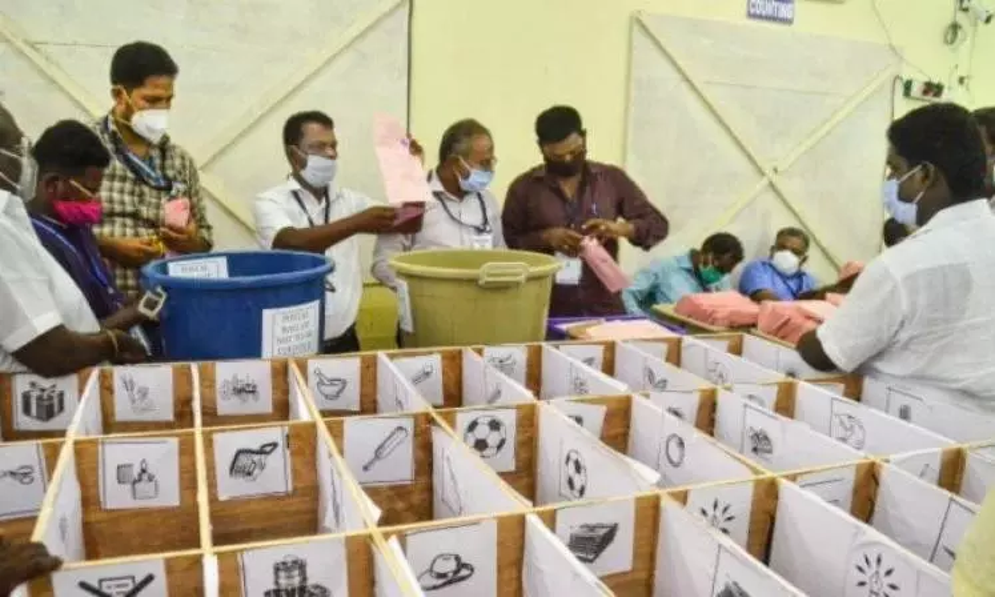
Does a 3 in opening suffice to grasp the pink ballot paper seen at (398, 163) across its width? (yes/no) No
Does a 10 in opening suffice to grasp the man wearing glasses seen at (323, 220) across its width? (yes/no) No
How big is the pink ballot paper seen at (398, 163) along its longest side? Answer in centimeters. Around 31 cm
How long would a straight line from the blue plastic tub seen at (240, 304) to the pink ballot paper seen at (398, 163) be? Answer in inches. Around 35 in
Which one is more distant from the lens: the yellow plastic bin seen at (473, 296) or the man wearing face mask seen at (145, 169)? The man wearing face mask
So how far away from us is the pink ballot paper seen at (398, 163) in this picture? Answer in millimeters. Around 3755 mm
